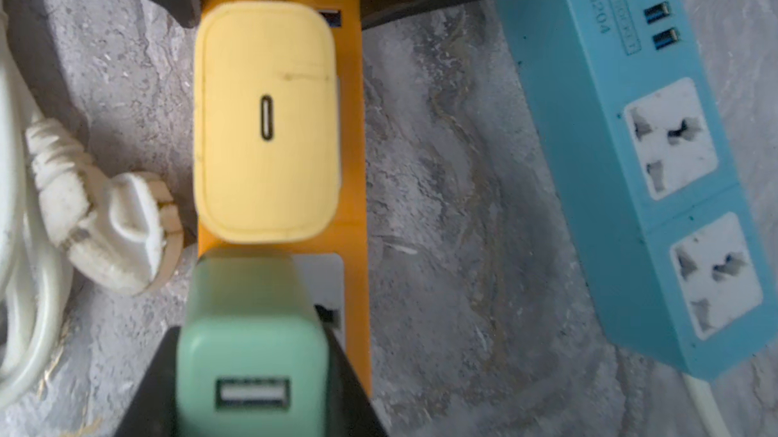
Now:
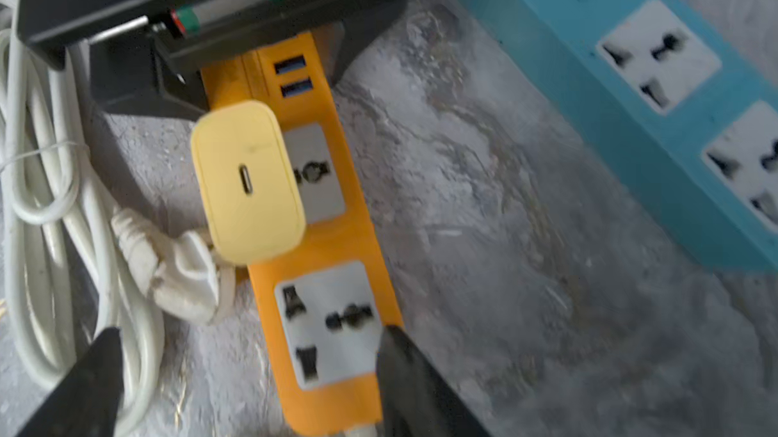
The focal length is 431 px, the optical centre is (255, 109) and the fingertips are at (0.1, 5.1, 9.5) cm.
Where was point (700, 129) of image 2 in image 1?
[678, 224]
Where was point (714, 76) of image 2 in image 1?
[707, 176]
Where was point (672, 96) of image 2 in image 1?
[668, 184]
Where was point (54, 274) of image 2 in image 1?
out of view
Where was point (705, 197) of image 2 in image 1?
[657, 288]
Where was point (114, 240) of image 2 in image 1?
[26, 161]
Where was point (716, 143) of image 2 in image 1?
[686, 241]
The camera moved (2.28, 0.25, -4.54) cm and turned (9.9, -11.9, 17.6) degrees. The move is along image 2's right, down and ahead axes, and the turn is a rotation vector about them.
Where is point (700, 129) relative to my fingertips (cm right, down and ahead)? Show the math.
Match in image 1: (678, 224)
Lens distortion: small
With the camera's turn undone = (678, 224) rotated by (-9.9, 11.9, -17.6) degrees = (966, 154)
Disparity in x = 966 - 700 = 266 px
Pixels from centre = 966 - 255 = 711 px
Depth = (focal length * move right - pixels from centre * move ahead) / disparity = (431 * 2.28 - 711 * (-4.54)) / 266 = (982.68 - (-3227.94)) / 266 = 4210.62 / 266 = 15.8 cm
Right of the camera = (x - centre x) * depth / focal length = (700 - 255) * 15.8 / 431 = 16.3 cm
Down from the camera = (y - centre y) * depth / focal length = (129 - 109) * 15.8 / 431 = 0.7 cm
Offset = (right, down, depth) - fingertips = (16.3, 0.7, 15.8) - (0.1, 5.1, 9.5) = (16.2, -4.4, 6.3) cm
Is that point where the fingertips would close? no
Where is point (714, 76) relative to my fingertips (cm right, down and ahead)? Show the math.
Match in image 1: (707, 176)
Lens distortion: small
With the camera's turn undone = (707, 176) rotated by (-9.9, 11.9, -17.6) degrees = (974, 81)
Disparity in x = 974 - 714 = 260 px
Pixels from centre = 974 - 255 = 719 px
Depth = (focal length * move right - pixels from centre * move ahead) / disparity = (431 * 2.28 - 719 * (-4.54)) / 260 = (982.68 - (-3264.26)) / 260 = 4246.94 / 260 = 16.3 cm
Right of the camera = (x - centre x) * depth / focal length = (714 - 255) * 16.3 / 431 = 17.4 cm
Down from the camera = (y - centre y) * depth / focal length = (76 - 109) * 16.3 / 431 = -1.2 cm
Offset = (right, down, depth) - fingertips = (17.4, -1.2, 16.3) - (0.1, 5.1, 9.5) = (17.3, -6.3, 6.8) cm
Is that point where the fingertips would close? no
